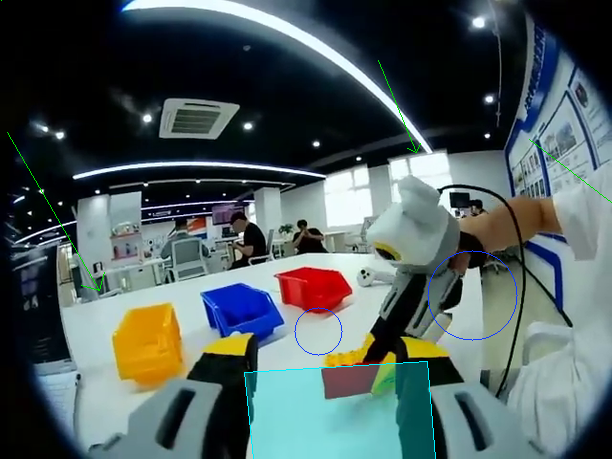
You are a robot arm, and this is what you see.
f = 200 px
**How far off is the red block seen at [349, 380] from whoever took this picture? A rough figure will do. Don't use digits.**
seventeen centimetres

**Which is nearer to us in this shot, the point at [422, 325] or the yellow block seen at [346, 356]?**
the point at [422, 325]

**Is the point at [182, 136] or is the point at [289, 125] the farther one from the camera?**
the point at [289, 125]

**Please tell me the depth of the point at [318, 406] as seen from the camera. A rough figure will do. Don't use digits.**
seventeen centimetres

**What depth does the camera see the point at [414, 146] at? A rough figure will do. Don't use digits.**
three hundred ninety-six centimetres

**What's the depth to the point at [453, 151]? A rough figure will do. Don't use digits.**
three hundred sixty-seven centimetres

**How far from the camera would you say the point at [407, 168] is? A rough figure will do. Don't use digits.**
four hundred thirty-seven centimetres

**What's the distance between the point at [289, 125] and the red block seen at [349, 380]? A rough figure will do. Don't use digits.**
three hundred sixty-two centimetres

